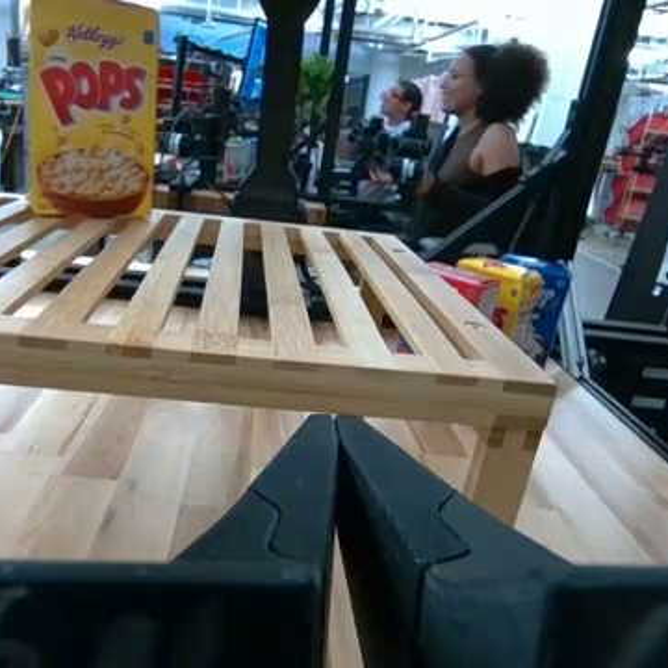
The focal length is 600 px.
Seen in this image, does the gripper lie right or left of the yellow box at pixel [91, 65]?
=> Right
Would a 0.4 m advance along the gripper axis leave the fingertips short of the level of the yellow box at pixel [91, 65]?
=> Nope
